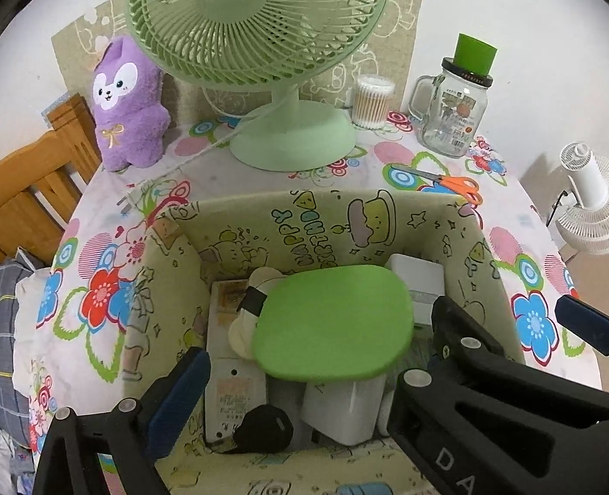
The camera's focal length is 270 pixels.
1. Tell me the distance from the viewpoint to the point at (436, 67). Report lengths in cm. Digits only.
34.3
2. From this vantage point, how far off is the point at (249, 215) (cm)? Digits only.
15.2
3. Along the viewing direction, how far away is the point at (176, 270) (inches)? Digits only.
5.9
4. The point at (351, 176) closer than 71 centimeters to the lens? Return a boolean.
true
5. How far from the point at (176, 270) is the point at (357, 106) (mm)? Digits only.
342
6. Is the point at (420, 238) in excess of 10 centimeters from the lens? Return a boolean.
true
